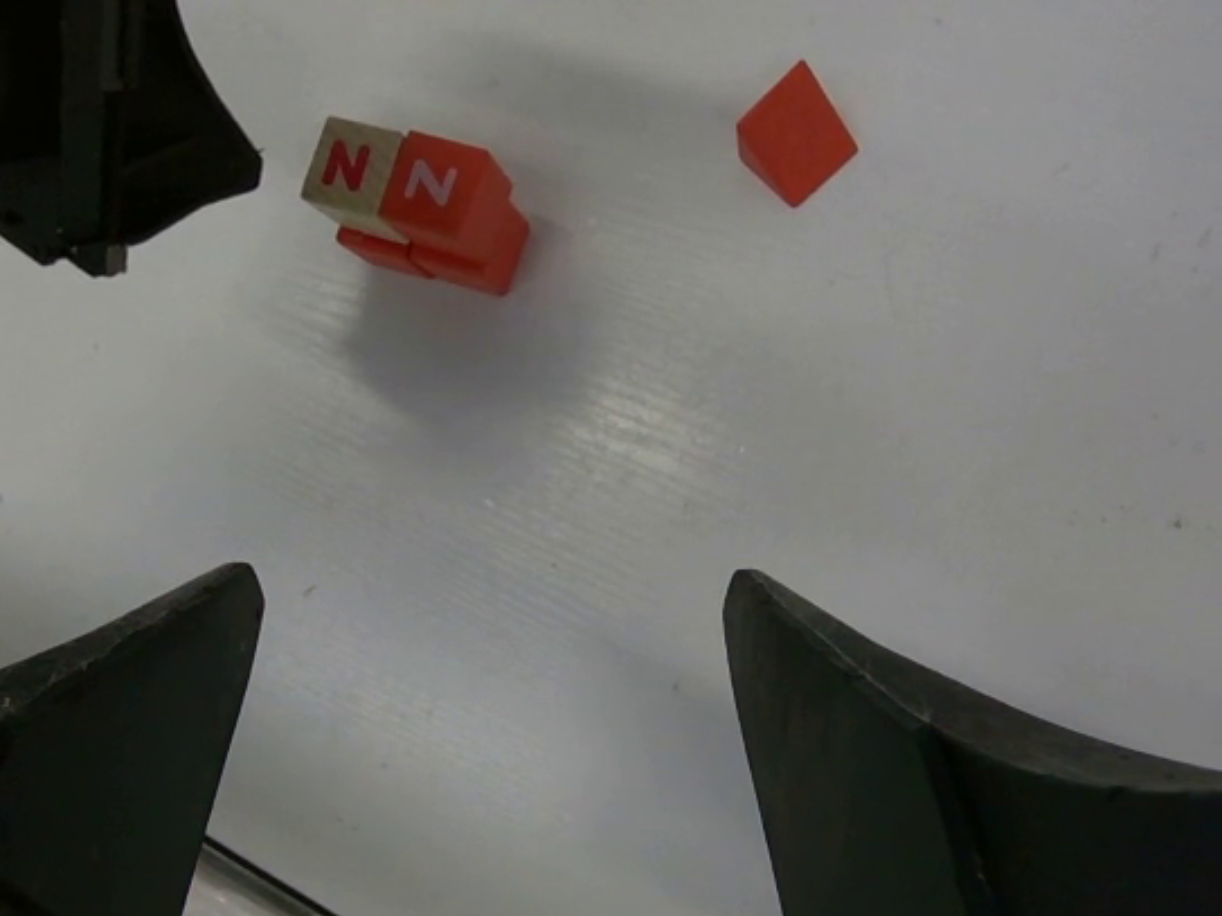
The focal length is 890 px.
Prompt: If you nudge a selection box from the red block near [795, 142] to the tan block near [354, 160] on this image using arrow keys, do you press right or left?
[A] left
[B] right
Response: [A]

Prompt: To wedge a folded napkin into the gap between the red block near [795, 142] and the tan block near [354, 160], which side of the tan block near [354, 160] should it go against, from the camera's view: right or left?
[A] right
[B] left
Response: [A]

